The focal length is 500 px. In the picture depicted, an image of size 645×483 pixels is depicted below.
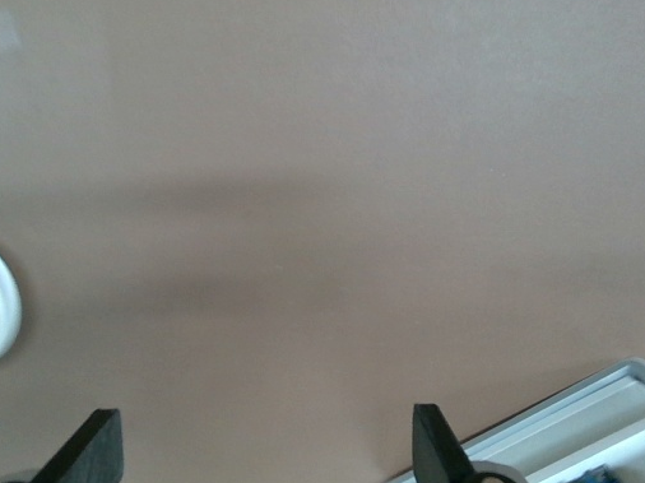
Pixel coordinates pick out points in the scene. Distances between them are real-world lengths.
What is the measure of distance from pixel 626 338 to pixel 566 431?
0.10 meters

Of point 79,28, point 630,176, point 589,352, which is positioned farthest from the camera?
point 589,352

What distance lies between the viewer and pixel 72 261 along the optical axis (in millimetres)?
457

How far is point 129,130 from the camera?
1.399 ft

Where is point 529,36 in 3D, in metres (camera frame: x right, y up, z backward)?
(0.171, 0.170, -0.410)

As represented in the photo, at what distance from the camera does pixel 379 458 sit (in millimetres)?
515

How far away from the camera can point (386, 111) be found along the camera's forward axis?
16.73 inches

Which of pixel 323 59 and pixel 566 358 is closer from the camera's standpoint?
pixel 323 59

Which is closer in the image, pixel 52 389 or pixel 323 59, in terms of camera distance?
pixel 323 59

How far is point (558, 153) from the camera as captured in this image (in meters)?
0.43

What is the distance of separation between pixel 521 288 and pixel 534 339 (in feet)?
0.18

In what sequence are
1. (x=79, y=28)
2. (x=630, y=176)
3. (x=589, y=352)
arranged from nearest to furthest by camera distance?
1. (x=79, y=28)
2. (x=630, y=176)
3. (x=589, y=352)

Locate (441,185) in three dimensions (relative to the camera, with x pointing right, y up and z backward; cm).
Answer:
(10.5, 5.0, -44.2)

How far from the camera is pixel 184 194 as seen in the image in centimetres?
44.2

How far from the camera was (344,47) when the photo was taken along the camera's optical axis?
0.41 meters

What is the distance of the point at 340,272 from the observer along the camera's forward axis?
46.2 centimetres

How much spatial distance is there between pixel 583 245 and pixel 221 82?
35.4 centimetres

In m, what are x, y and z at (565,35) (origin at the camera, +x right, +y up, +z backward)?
(0.200, 0.171, -0.410)

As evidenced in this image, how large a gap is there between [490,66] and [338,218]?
0.18 m

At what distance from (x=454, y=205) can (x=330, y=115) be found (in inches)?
5.37

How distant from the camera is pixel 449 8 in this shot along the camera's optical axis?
40.4cm

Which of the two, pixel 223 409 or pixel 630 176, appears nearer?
pixel 630 176

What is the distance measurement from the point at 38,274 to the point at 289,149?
0.27 metres
